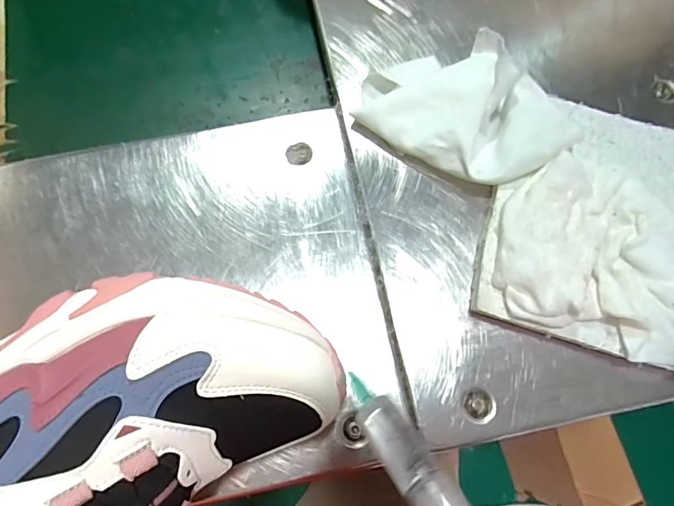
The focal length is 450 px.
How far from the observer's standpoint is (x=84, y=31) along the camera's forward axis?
0.383 m

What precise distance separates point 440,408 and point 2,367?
213 mm

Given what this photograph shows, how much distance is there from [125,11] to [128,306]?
12.77 inches

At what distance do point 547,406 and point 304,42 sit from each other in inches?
13.06

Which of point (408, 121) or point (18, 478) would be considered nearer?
point (18, 478)

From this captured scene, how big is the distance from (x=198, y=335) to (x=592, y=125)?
278mm

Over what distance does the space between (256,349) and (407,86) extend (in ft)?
0.686

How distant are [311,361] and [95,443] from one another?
0.087m

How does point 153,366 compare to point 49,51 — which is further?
point 49,51

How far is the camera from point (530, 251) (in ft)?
0.841

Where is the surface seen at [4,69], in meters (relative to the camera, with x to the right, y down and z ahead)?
(-0.279, -0.154, 0.377)

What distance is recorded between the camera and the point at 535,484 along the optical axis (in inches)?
33.51

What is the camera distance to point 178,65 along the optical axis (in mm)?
373

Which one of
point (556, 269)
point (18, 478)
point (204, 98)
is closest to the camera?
point (18, 478)

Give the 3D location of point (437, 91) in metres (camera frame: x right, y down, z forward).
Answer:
(0.067, -0.107, 0.298)

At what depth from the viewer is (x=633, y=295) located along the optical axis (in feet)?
0.832

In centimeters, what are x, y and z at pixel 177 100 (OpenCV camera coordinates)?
(-12.9, -12.3, 36.4)

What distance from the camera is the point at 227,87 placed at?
368mm

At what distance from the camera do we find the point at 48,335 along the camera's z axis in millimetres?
183

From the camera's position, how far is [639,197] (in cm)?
26.9

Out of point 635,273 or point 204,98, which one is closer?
point 635,273

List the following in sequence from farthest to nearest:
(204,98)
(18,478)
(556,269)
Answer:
(204,98), (556,269), (18,478)

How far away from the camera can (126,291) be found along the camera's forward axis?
19.2 cm
